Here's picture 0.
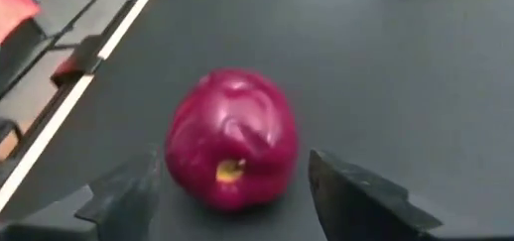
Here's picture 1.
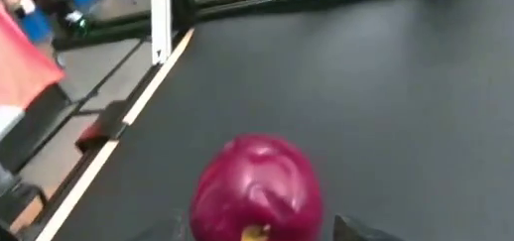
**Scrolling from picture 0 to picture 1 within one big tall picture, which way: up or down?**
up

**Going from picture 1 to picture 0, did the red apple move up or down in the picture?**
up

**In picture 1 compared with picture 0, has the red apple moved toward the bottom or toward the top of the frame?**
toward the bottom

